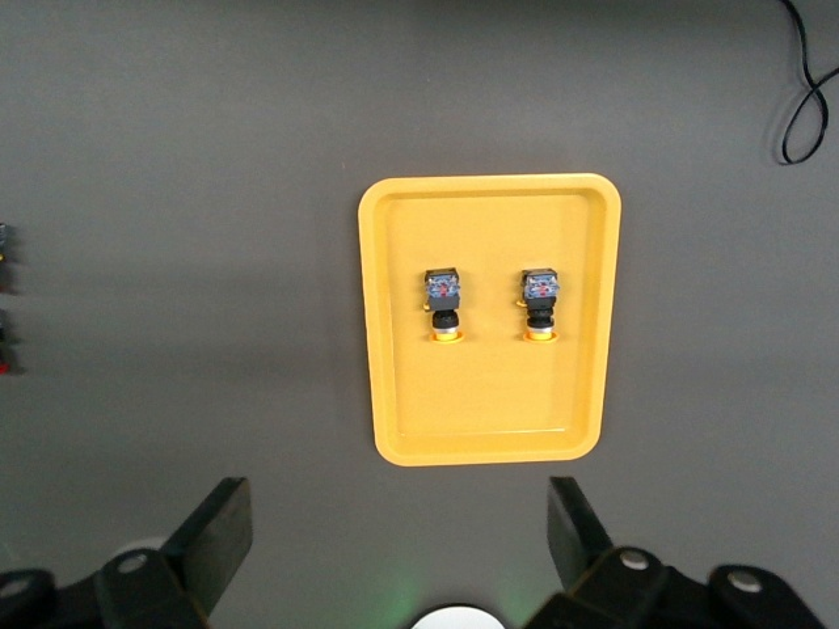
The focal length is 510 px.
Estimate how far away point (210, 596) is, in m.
0.122
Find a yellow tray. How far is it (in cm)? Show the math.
Location: (490, 399)
Endpoints: (366, 322), (610, 316)
Span in pixels = √((610 − 366)² + (322 − 316)²) = 244 px
Physical span ≈ 26.3 cm
Distance = focal length × physical span / span in pixels = 510 × 26.3 / 244 = 55.0 cm
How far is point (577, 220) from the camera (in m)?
0.538
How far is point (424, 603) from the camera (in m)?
0.714
